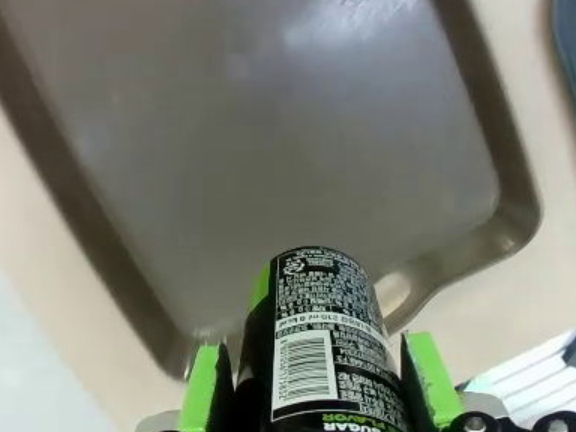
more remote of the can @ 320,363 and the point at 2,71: The point at 2,71.
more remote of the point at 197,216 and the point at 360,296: The point at 197,216.
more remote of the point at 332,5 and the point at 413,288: The point at 413,288.
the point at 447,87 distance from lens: 32.7 cm.
